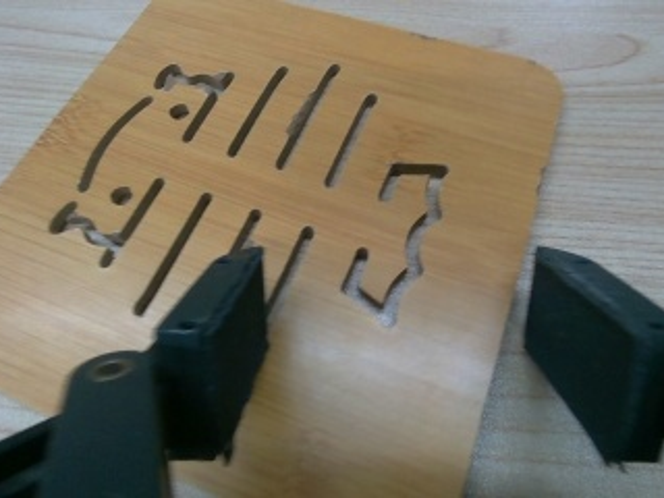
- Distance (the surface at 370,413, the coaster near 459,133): 2.9 in
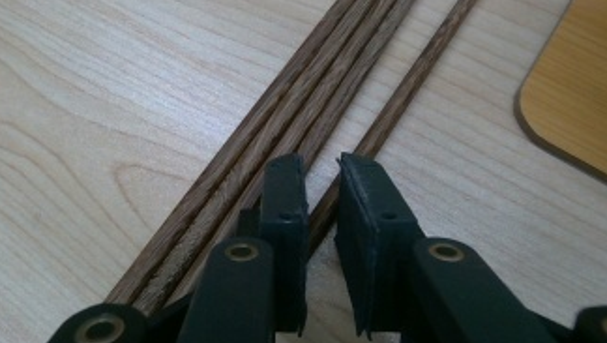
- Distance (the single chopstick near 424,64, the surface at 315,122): 1.5 in
